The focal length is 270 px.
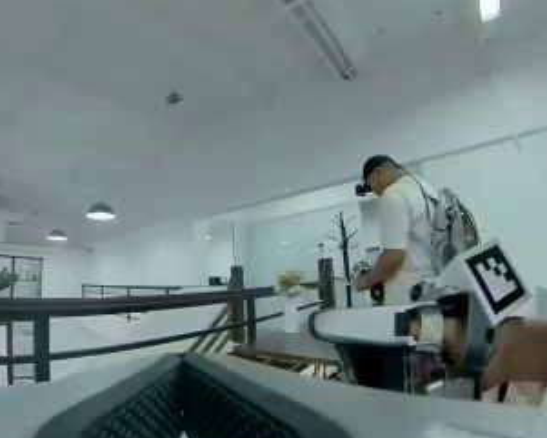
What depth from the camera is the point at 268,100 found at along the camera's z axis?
12.676 ft

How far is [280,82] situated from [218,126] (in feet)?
3.960

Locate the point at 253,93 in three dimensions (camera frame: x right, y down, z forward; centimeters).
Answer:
(-20.8, -173.0, 367.2)

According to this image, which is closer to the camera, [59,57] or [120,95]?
[59,57]

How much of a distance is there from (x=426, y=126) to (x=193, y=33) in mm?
2672

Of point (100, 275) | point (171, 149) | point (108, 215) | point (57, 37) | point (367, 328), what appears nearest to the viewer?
point (367, 328)

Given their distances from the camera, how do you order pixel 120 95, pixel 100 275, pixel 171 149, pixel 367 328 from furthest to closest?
pixel 100 275 → pixel 171 149 → pixel 120 95 → pixel 367 328

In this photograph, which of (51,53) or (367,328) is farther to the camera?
(51,53)

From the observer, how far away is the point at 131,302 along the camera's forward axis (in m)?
1.108

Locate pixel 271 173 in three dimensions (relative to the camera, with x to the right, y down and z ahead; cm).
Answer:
(-1.3, -60.7, 374.5)

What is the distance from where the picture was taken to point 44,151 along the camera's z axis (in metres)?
3.559

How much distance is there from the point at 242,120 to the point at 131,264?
12.293 feet

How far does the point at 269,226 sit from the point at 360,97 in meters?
3.177

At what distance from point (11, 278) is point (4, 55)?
16.087 feet

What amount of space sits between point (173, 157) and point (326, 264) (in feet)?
10.213

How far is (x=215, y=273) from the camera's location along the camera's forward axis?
17.730 ft

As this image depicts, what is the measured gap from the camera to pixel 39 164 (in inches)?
148.83

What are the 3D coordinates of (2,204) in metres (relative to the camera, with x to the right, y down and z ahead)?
(-5.763, -0.349, 4.043)

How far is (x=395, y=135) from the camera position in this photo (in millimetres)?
3117

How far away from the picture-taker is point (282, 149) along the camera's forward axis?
3.720 m

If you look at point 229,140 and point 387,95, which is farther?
point 229,140

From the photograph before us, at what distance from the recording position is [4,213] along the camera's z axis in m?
3.992

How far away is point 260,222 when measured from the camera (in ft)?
19.414
